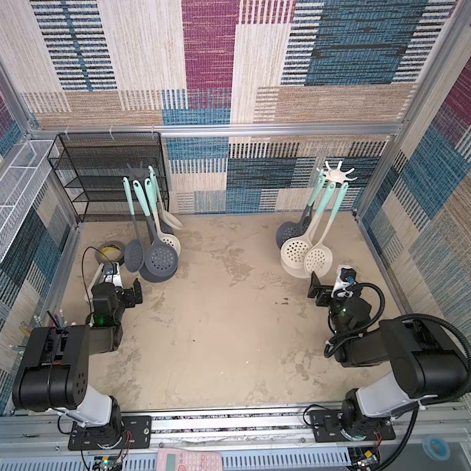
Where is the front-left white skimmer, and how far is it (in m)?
(169, 242), 0.955 m
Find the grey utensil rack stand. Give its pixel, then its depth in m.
(139, 174), 0.762 m
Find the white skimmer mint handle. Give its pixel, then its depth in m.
(172, 220), 1.065 m
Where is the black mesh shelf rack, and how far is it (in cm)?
(92, 165), 108.2 cm
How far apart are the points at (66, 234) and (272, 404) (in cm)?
98.7
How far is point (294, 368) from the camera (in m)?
0.849
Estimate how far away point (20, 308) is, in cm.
90.7
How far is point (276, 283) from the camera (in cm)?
102.8
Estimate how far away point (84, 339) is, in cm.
57.5
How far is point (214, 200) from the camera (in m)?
1.216
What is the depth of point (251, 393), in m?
0.807
